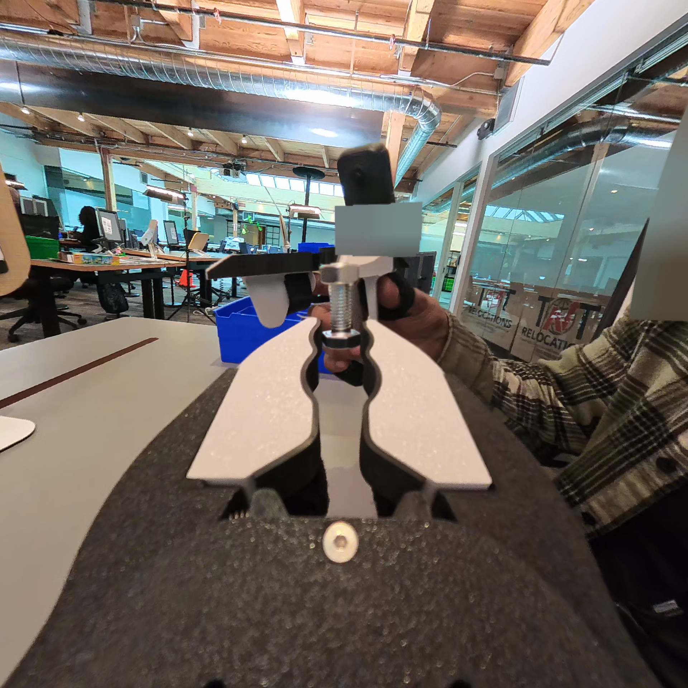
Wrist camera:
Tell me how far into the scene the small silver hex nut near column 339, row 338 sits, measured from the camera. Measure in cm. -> About 12.8 cm from the camera.
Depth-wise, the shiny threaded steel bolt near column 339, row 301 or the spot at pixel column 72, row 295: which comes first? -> The shiny threaded steel bolt near column 339, row 301 is nearer the lens.
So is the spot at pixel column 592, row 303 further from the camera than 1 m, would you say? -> Yes
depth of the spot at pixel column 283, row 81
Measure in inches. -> Estimated at 125.2 in.
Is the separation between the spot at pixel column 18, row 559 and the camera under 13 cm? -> No
